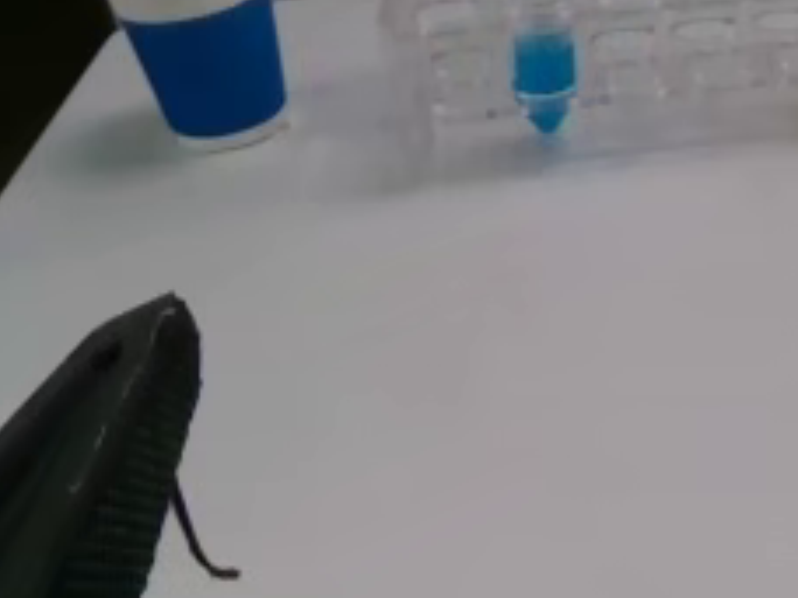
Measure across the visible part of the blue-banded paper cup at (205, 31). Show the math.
True span ≈ 6.3 cm
Endpoints: (130, 41), (273, 23)
Span in the image = √((273 - 130)² + (41 - 23)²) = 144 px
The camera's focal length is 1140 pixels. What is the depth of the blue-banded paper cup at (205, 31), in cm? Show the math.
Distance = focal length · true span / span in the image = 1140 · 6.3 / 144 = 49.9 cm
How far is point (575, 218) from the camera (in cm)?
45.5
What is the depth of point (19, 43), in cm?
277.4
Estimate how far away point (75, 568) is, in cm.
8.7
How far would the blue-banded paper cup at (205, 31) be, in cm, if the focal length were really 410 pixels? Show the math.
Distance = focal length · true span / span in the image = 410 · 6.3 / 144 = 17.9 cm
